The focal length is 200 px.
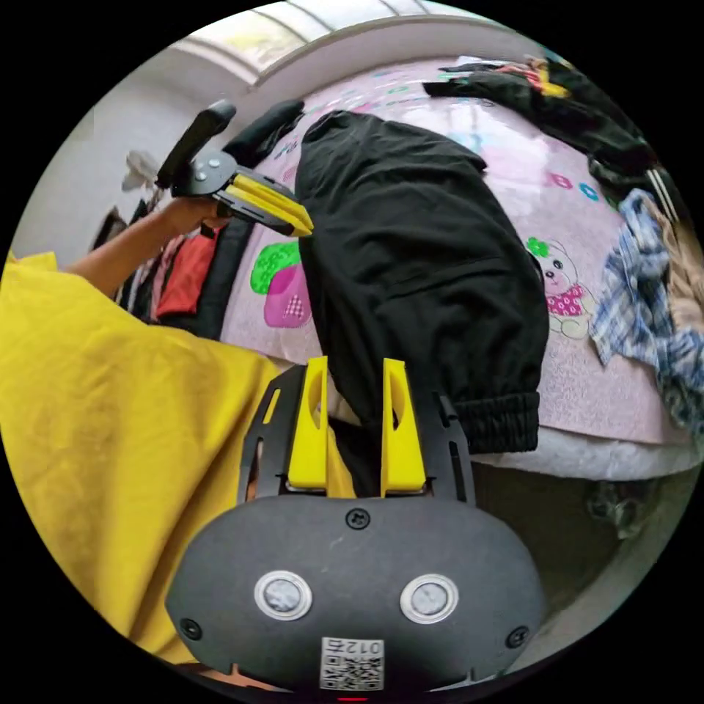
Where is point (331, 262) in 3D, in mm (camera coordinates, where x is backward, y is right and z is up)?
(-253, -29, 127)

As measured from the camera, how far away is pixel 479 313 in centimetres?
17.5

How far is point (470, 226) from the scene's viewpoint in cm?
18.3

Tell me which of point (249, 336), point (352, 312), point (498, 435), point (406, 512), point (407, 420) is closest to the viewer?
point (406, 512)

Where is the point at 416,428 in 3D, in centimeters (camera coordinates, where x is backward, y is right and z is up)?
(-7.5, 2.4, -2.7)

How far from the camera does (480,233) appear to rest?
0.178 meters

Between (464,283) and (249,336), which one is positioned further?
(249,336)

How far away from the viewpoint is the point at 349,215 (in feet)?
0.984

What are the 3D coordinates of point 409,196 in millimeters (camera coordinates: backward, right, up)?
(-240, 83, 236)

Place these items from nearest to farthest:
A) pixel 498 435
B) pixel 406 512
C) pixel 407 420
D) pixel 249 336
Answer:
pixel 406 512 → pixel 407 420 → pixel 498 435 → pixel 249 336

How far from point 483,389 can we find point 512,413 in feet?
0.117

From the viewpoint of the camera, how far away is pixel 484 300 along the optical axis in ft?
0.566

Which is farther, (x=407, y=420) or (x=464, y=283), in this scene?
(x=464, y=283)

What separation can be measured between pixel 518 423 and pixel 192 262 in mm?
738

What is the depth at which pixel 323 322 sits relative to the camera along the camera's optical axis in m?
0.271

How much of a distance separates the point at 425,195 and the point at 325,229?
17.9cm

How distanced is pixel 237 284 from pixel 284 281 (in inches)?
7.50

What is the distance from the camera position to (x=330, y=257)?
0.854 ft

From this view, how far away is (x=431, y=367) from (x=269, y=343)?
0.936 feet

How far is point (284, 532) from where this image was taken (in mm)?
39

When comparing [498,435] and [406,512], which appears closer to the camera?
[406,512]

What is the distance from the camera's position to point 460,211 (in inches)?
7.57

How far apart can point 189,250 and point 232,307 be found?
31.2 cm
